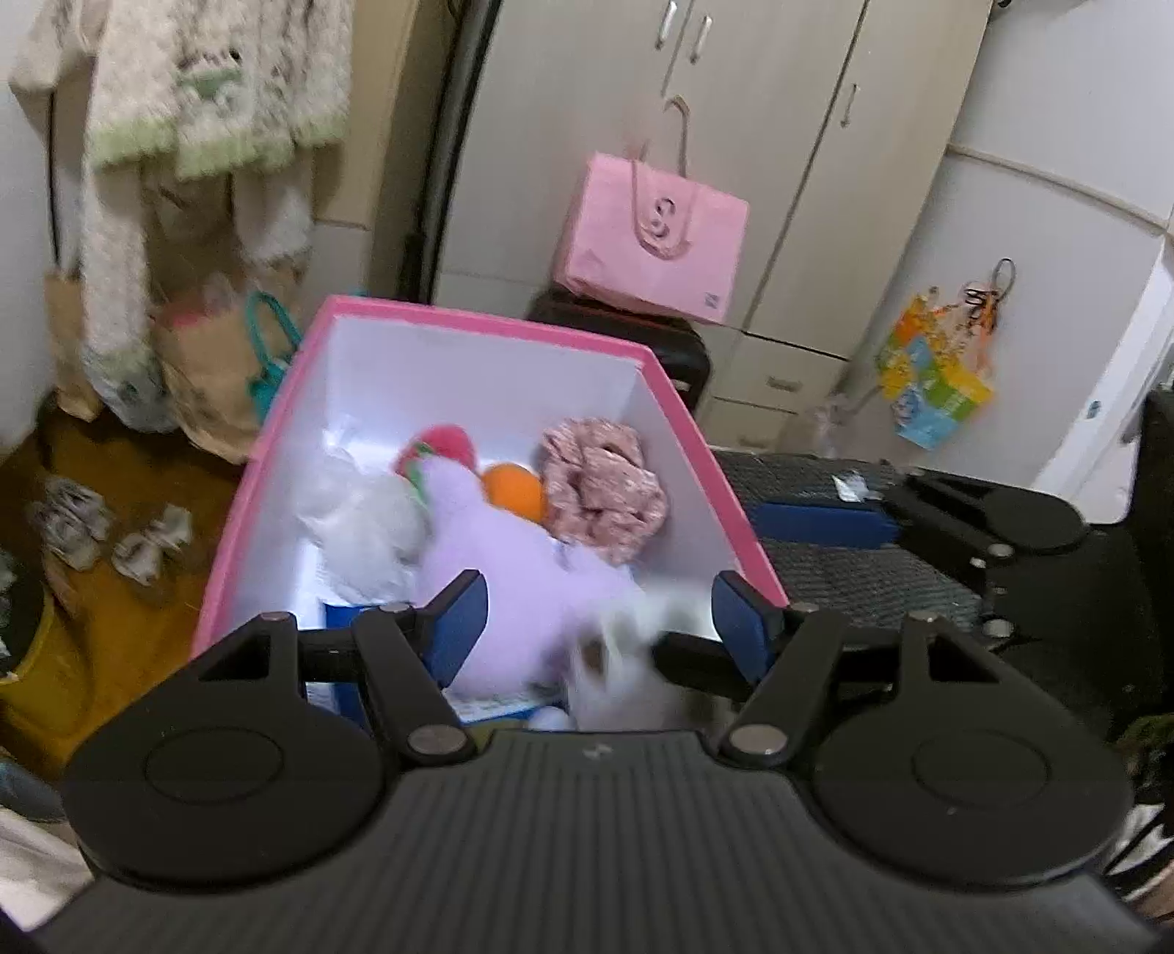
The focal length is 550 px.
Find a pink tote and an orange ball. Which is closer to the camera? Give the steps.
Pink tote: pixel (650, 240), depth ≈ 93.8 cm
Orange ball: pixel (511, 488), depth ≈ 31.3 cm
Comparison: 31.3 < 93.8
Closer: orange ball
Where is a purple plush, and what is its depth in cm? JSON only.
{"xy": [548, 591], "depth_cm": 21.1}
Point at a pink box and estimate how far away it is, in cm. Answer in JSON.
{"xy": [376, 372], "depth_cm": 32.1}
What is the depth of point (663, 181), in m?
0.92
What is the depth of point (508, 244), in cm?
101.9
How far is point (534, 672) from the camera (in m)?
0.20
